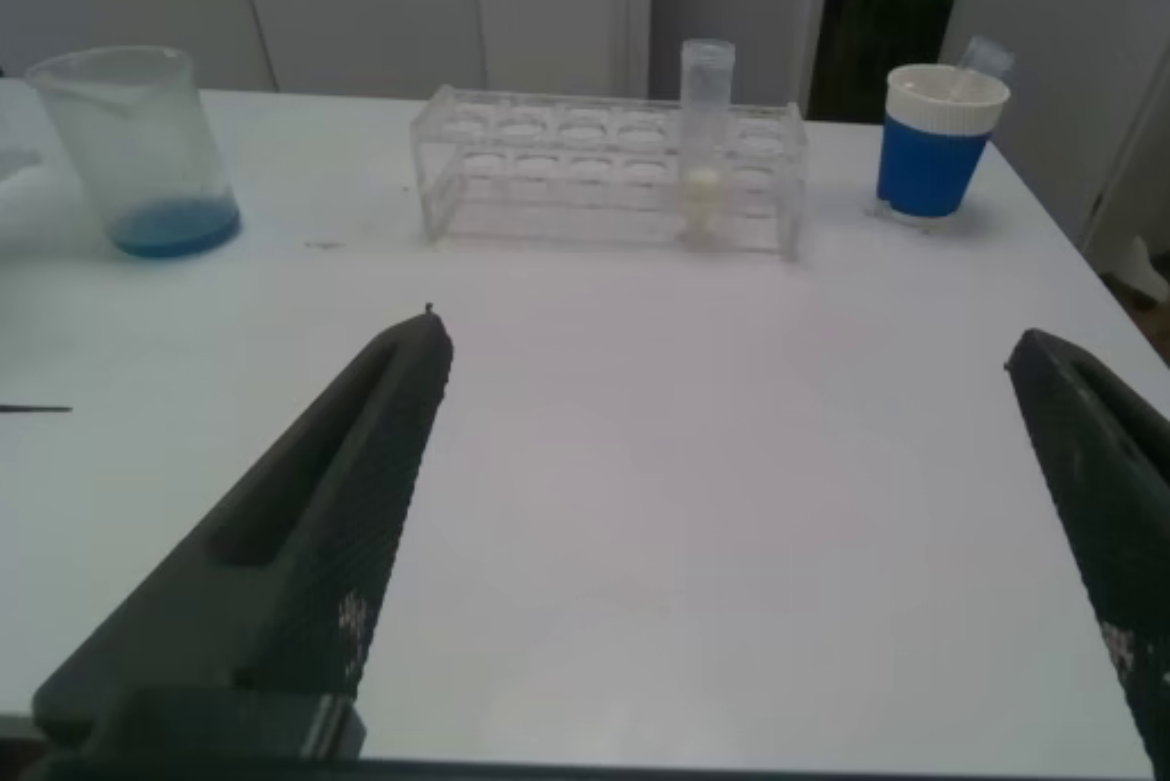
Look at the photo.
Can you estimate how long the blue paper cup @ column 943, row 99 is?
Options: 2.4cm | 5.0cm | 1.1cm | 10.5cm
10.5cm
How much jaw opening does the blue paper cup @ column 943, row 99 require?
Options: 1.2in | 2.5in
2.5in
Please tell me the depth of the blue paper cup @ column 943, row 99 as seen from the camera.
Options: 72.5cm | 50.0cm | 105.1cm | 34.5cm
50.0cm
